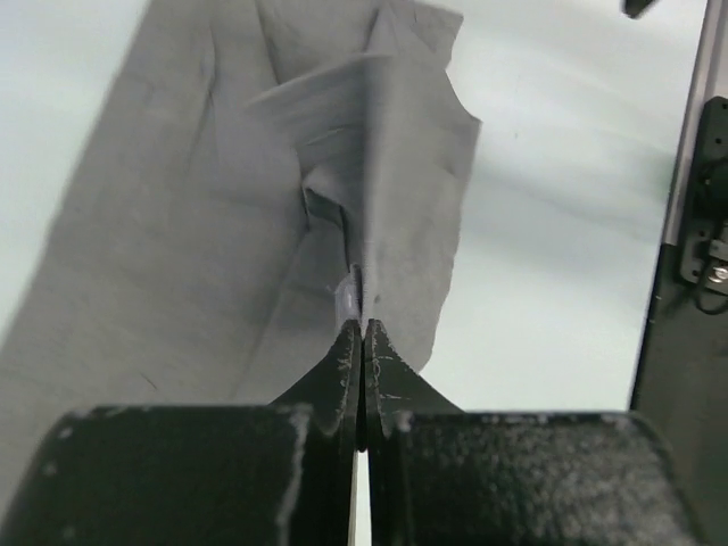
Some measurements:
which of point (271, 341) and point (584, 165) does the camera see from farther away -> point (584, 165)
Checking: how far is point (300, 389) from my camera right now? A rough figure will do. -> roughly 87 millimetres
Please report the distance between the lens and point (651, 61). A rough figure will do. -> roughly 456 millimetres
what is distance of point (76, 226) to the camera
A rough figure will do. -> roughly 356 millimetres
